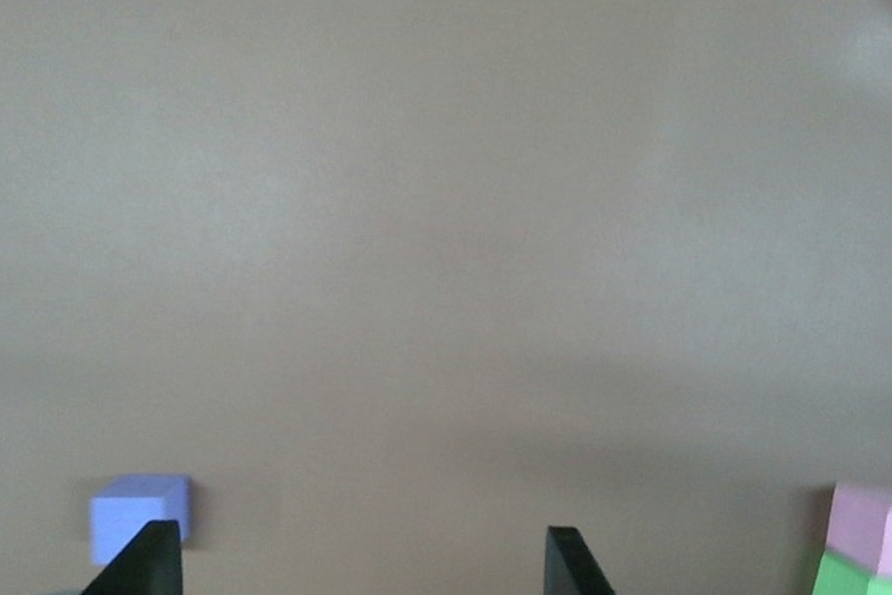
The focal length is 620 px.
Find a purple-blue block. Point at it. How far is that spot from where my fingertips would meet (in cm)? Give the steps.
Where the fingertips would meet: at (364, 557), depth ≈ 16.4 cm
Purple-blue block: at (136, 499), depth ≈ 51.9 cm
Ahead = object depth - fingertip depth = 51.9 - 16.4 = 35.5 cm
Right of the fingertips ≈ -21.4 cm
Down from the fingertips ≈ 8.6 cm
Straight-line distance = √(ahead² + right² + down²) = √(35.5² + (-21.4)² + 8.6²) = 42.3 cm
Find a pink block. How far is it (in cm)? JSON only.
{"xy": [868, 525], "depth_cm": 53.9}
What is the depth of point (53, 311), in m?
0.564
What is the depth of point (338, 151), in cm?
55.3
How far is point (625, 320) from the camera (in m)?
0.566
